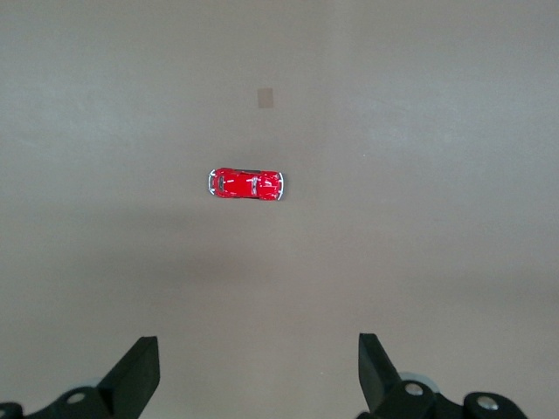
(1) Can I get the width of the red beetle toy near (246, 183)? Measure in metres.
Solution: 0.042 metres
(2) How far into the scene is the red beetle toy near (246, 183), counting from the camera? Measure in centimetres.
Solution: 51.7 centimetres
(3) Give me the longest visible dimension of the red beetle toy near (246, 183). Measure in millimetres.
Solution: 118 millimetres
